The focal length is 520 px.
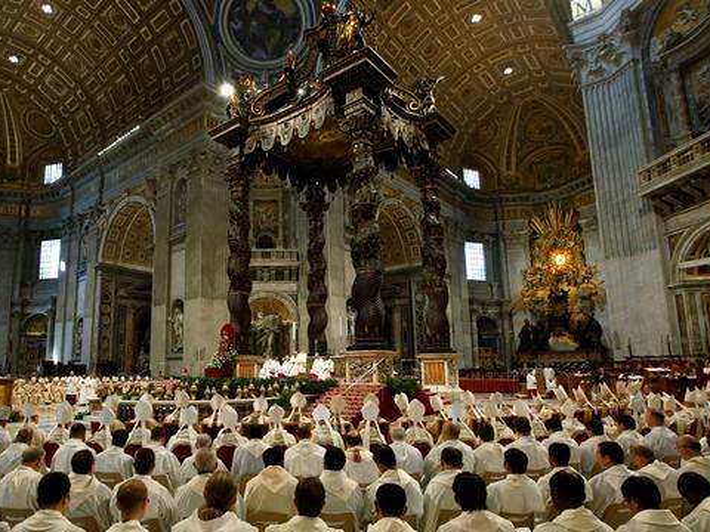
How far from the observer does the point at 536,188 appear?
27.7 m

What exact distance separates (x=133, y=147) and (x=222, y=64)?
5.66 meters

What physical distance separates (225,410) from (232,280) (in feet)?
18.9

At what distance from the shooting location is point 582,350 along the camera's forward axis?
22.4 metres

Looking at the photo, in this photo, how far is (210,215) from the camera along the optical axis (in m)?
17.6

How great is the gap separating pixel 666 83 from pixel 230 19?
14263 mm

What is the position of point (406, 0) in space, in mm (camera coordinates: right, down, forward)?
(1870, -9804, 19196)

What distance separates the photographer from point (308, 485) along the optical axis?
2141 mm

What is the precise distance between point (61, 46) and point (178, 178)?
8609 mm

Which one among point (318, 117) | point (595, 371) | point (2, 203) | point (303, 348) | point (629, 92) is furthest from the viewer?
point (2, 203)

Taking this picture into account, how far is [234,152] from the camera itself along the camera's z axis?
34.4 feet

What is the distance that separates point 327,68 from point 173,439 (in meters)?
6.54

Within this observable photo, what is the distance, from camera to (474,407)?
20.0ft

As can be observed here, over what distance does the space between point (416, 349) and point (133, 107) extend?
16075 mm

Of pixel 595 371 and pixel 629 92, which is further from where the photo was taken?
pixel 629 92

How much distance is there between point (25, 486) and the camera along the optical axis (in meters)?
2.98

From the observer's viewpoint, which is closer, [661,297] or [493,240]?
[661,297]

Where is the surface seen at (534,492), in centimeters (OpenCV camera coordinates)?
(99, 125, 289)

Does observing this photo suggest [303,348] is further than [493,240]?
No

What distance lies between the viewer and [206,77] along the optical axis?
18339 millimetres

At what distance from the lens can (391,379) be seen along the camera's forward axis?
26.3 feet

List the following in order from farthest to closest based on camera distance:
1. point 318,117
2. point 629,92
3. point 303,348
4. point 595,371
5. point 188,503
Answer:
1. point 303,348
2. point 629,92
3. point 595,371
4. point 318,117
5. point 188,503

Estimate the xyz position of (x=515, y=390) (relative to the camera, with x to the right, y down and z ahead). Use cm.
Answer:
(475, 371, 1554)
